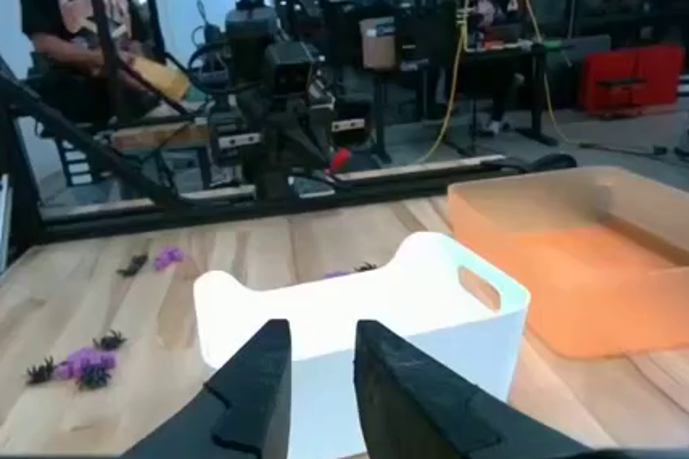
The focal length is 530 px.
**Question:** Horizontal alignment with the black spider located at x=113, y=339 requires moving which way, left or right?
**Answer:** left

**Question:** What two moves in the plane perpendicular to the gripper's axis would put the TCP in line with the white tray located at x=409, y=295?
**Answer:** right: 91 millimetres; down: 116 millimetres

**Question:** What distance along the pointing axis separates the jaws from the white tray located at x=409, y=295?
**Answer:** 292 millimetres

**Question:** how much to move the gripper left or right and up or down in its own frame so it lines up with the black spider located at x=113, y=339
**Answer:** left: 163 millimetres; down: 172 millimetres

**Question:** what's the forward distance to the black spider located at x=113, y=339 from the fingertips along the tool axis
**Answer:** 320 millimetres

